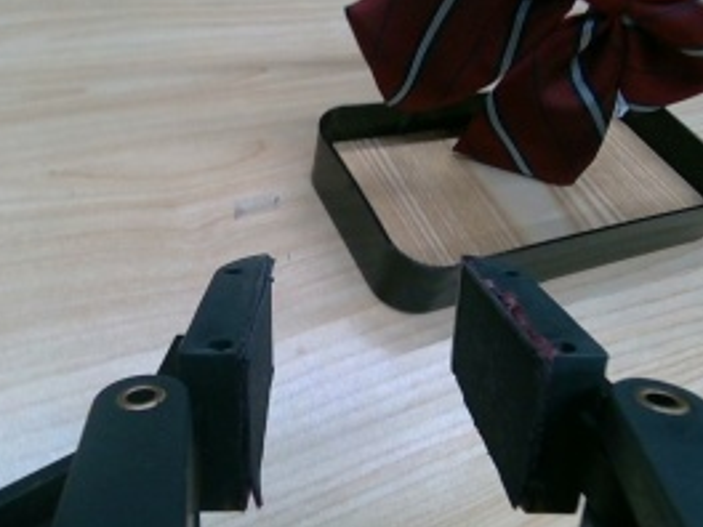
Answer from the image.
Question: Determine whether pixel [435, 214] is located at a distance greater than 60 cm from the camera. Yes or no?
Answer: no

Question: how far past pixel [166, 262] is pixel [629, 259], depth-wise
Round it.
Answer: 6 cm

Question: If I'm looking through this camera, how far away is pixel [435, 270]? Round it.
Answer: 21 cm

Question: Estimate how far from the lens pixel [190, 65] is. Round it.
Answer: 31 cm

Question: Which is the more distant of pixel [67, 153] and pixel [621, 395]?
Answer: pixel [67, 153]

